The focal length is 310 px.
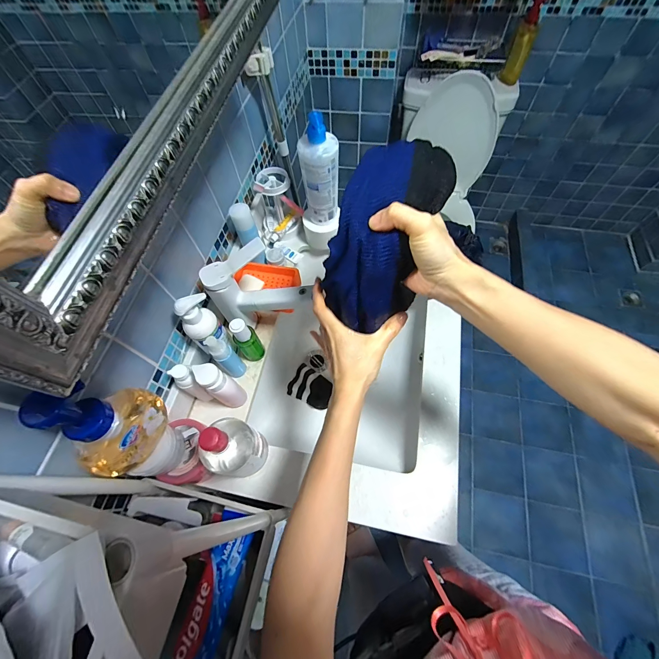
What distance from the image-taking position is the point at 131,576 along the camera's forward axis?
153mm

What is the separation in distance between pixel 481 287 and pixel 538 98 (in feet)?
4.930

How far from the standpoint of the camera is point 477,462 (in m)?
1.252

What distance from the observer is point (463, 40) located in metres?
1.130

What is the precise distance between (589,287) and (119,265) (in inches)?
79.49

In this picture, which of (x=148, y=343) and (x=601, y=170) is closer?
(x=148, y=343)

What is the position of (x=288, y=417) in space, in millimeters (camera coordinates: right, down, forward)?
(-87, 187, 657)

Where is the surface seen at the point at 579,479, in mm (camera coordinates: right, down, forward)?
(978, 586, 1207)

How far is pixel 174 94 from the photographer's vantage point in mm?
240

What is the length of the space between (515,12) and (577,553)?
1899mm

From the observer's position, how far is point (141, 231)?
0.687 ft

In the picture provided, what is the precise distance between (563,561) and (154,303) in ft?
4.994

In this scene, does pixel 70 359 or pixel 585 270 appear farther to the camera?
pixel 585 270

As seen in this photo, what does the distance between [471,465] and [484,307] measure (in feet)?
3.908

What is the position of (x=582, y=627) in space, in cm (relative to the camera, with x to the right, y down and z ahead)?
(80.1, 94.4, 97.8)

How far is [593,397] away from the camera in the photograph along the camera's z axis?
26.7 cm

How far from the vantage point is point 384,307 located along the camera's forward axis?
1.165 feet

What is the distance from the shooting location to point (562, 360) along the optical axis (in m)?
0.268

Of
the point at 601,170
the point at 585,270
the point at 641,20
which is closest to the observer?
the point at 641,20

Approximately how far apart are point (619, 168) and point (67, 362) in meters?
2.113

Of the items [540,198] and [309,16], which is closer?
[309,16]

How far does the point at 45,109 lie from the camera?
1.519 metres

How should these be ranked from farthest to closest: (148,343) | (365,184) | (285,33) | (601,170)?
(601,170)
(285,33)
(148,343)
(365,184)
